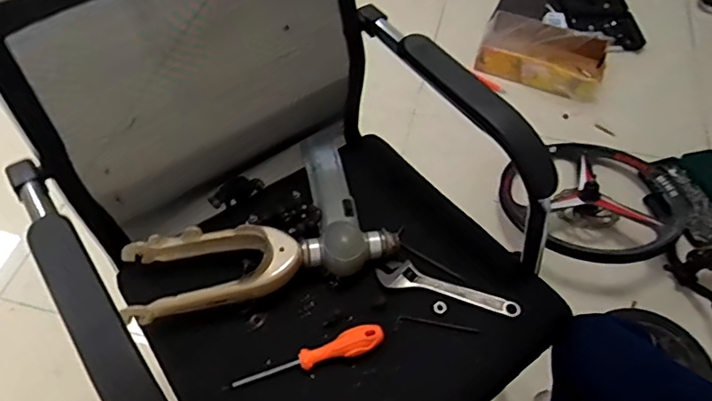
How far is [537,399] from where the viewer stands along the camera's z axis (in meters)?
1.069

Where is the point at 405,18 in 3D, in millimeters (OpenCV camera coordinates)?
(163, -599, 1812)

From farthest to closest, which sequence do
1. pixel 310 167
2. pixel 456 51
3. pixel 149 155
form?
1. pixel 456 51
2. pixel 149 155
3. pixel 310 167

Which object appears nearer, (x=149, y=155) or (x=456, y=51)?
(x=149, y=155)

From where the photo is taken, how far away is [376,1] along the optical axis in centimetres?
186.1

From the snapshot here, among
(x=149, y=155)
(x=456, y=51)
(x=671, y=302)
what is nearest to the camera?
(x=671, y=302)

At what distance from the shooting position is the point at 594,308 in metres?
1.247

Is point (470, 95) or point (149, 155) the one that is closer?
point (470, 95)

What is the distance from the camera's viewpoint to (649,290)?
3.945 feet

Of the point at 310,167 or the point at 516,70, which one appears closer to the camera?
the point at 310,167

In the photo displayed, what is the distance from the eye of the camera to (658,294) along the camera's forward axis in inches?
47.61

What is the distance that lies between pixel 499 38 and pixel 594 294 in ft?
2.637

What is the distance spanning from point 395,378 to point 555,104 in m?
1.182

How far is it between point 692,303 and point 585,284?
224 millimetres

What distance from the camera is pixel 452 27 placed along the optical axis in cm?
167.4

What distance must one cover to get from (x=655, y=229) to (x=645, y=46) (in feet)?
2.600

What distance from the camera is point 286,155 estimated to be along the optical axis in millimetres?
898

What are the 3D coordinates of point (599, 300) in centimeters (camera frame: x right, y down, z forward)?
(55.0, 22.5, 123.8)

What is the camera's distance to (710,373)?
1067 mm

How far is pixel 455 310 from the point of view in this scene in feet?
2.358

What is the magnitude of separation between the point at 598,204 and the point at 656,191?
0.215m

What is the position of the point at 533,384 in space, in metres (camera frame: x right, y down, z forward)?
(0.348, 0.361, 1.077)

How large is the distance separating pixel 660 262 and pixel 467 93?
2.628ft
